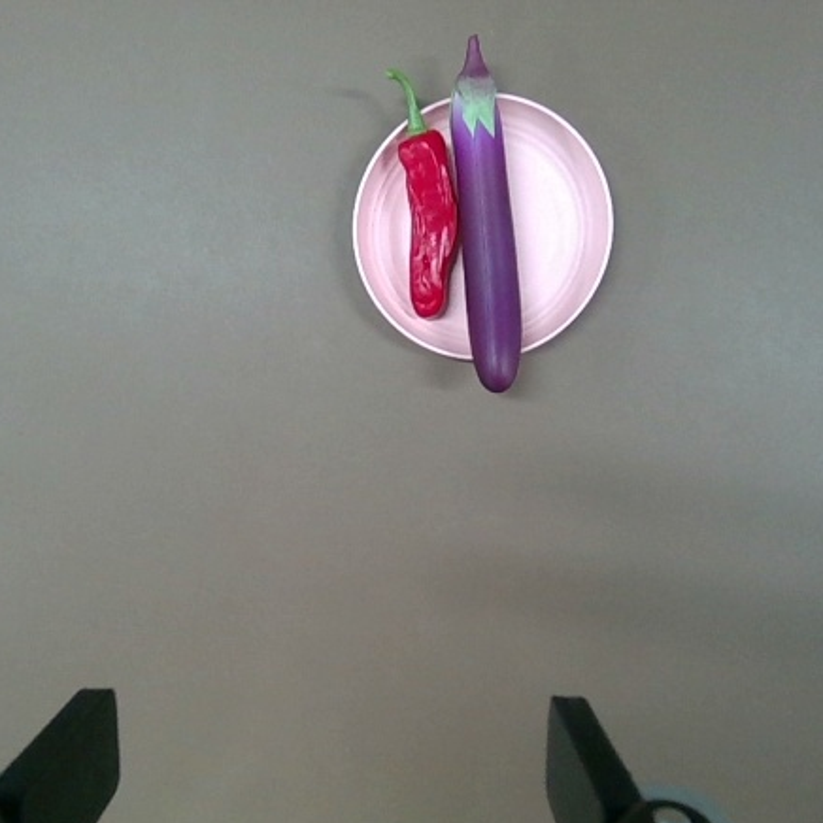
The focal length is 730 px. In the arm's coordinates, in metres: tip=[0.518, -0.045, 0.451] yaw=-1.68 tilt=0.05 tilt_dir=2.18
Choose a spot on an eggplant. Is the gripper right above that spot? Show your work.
Eggplant: at (484, 202)
Going straight down, the gripper lands at: (386, 471)
Error right in the image ≈ 0.075 m
Error up in the image ≈ 0.201 m
Image right, in the arm's axes = (cos(yaw), sin(yaw)) = (cos(-1.68), sin(-1.68)) = (-0.109, -0.994)
Image up, in the arm's axes = (-sin(yaw), cos(yaw)) = (0.994, -0.109)
Move = error right × image right + error up × image up = 0.075 × (-0.109, -0.994) + 0.201 × (0.994, -0.109) = (0.192, -0.096) m
Target = tip + move = (0.518, -0.045) + (0.192, -0.096) = (0.710, -0.141) m
Length of the move = √(0.192² + (-0.096)²) = 0.215 m
Lined up (within 0.02 m)? 0.215 ≥ 0.02, so no
